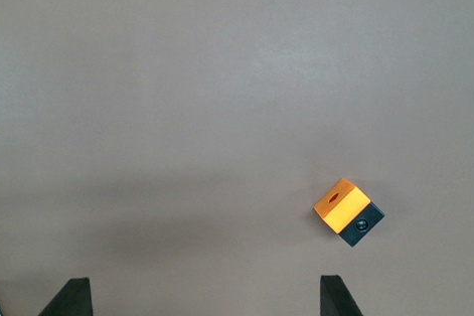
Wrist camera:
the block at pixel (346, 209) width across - 3.5 in
